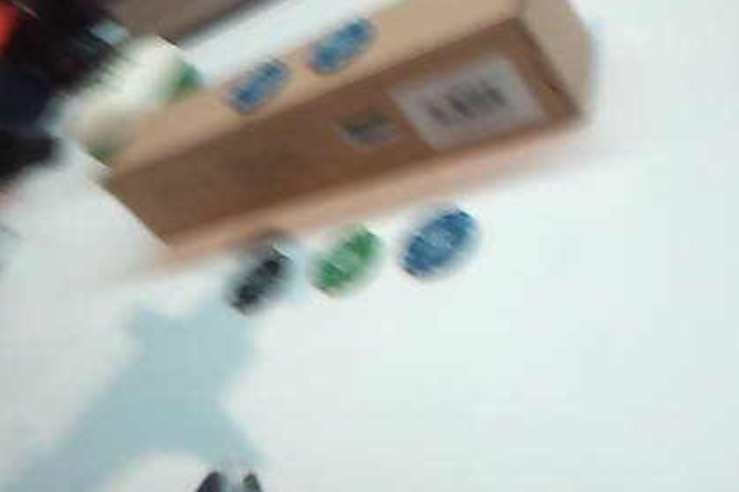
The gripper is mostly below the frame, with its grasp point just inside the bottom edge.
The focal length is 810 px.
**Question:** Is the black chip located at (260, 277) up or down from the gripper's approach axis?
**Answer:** down

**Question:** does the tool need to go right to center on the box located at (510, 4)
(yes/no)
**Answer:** yes

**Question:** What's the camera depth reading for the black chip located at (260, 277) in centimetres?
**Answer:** 43.9

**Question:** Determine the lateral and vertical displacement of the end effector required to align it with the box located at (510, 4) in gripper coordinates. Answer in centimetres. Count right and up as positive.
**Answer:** 9.0, -4.1

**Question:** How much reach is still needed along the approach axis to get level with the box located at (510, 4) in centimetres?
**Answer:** 26.7

